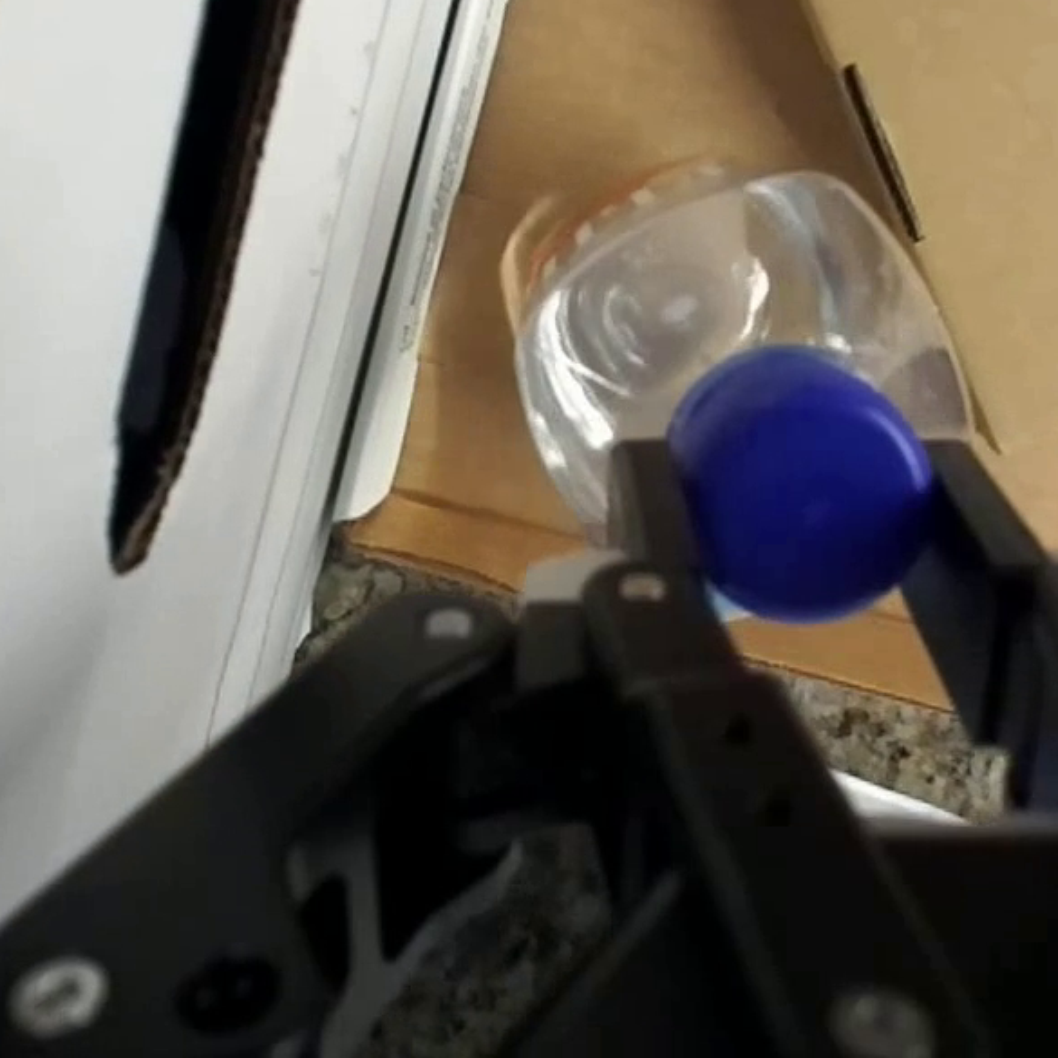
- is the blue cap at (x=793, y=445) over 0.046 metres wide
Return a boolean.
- False
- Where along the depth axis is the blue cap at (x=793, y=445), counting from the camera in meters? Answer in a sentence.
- It's 0.149 metres away.
